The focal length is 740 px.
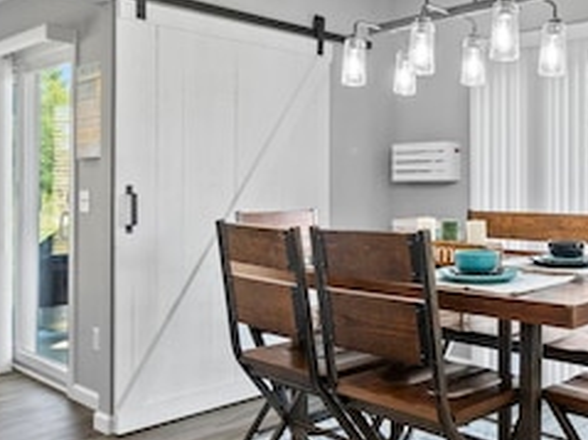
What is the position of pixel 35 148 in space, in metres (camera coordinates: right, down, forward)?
(-1.54, -0.44, 4.96)

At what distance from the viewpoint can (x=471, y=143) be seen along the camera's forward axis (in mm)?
4243

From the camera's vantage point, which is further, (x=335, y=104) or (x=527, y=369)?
(x=335, y=104)

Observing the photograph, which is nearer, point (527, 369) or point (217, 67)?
point (527, 369)

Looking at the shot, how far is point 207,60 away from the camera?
13.0 feet

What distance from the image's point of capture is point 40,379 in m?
4.75

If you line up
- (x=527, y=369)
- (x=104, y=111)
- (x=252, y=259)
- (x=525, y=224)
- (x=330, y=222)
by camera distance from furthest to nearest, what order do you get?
(x=330, y=222), (x=104, y=111), (x=525, y=224), (x=252, y=259), (x=527, y=369)

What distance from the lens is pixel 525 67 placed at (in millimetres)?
3970

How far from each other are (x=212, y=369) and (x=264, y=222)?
0.97m

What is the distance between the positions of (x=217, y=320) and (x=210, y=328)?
56 mm

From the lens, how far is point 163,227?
3.84 m

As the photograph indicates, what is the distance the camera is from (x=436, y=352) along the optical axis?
1834 mm

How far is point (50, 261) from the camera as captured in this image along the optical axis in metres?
4.93

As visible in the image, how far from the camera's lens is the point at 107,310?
12.5ft

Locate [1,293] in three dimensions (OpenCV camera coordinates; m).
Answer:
(-1.79, 0.46, 5.12)

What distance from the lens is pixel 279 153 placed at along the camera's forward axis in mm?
4249

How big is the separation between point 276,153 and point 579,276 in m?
2.27

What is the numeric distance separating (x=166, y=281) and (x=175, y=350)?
0.35 m

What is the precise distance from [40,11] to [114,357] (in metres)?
2.19

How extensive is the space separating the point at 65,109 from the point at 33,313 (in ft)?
4.27

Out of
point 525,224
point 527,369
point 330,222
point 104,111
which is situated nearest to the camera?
point 527,369

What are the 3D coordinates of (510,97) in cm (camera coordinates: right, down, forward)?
(122, -69, 402)
